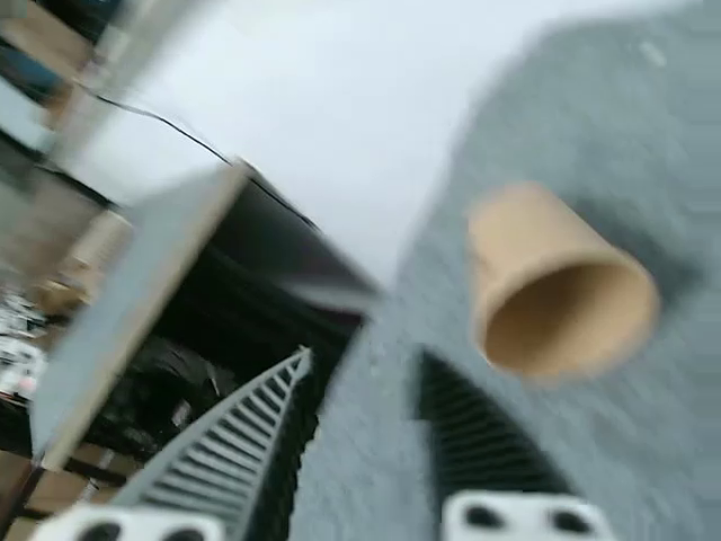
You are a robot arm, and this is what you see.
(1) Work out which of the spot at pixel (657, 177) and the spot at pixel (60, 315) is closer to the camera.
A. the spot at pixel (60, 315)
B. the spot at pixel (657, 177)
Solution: B.
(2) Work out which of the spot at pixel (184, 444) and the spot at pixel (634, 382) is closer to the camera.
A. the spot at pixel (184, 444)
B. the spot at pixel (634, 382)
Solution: A.
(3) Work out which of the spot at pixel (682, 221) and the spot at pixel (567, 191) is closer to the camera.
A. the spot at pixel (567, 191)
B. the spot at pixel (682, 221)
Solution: B.
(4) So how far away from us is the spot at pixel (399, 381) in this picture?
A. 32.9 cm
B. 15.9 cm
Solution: A.
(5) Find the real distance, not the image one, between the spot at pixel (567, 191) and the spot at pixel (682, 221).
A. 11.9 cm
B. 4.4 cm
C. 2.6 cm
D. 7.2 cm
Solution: D.
